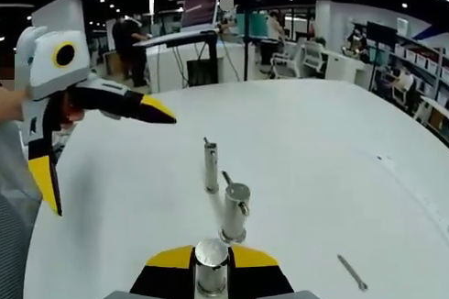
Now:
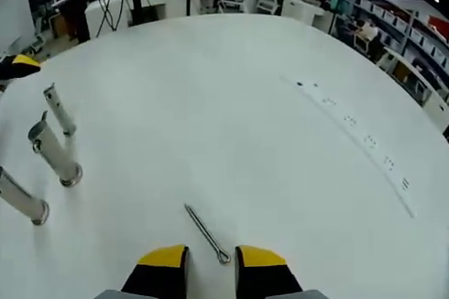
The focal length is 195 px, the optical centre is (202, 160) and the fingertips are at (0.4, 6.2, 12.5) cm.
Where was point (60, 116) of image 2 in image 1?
[212, 172]
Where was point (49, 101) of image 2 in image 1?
[208, 157]
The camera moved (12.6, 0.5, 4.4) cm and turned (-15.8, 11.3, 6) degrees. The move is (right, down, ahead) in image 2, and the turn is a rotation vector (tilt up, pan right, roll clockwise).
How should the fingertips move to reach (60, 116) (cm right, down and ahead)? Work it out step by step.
Match in image 1: (212, 172)
Lens distortion: too large to triangulate
Depth by eye ~ 16.8 cm
Right of the camera ~ -15.5 cm
Down from the camera ~ -4.9 cm
From the fingertips = (right, down, depth) - fingertips = (-15.5, -4.9, 16.8) - (0.4, 6.2, 12.5) = (-15.9, -11.1, 4.3) cm
Between the fingers? no
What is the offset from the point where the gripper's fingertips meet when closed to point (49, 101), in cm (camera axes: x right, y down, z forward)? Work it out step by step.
Match in image 1: (208, 157)
Lens distortion: too large to triangulate
Depth by eye ~ 14.7 cm
Right of the camera ~ -15.8 cm
Down from the camera ~ -6.1 cm
From the fingertips = (right, down, depth) - fingertips = (-15.8, -6.1, 14.7) - (0.4, 6.2, 12.5) = (-16.2, -12.3, 2.2) cm
Between the fingers? no
